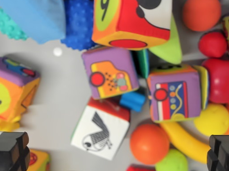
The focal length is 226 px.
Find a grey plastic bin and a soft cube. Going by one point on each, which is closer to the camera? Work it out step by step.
Grey plastic bin: at (65, 93), depth ≈ 44.5 cm
Soft cube: at (130, 10), depth ≈ 25.5 cm
Compare the depths: 25.5 < 44.5
Closer to the camera: soft cube
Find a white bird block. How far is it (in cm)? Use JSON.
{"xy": [102, 133], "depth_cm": 37.7}
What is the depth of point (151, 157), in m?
0.394
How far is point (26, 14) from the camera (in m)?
0.315
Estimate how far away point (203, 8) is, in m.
0.355
